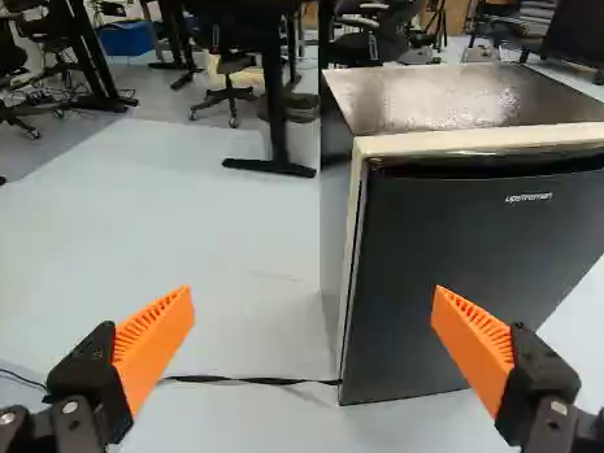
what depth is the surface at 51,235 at 152 centimeters
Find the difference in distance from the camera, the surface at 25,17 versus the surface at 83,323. 179 centimeters
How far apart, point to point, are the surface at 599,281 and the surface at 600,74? 314 centimeters
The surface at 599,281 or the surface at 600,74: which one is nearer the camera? the surface at 599,281
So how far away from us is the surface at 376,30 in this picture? 150 centimeters
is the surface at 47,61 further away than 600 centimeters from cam nope
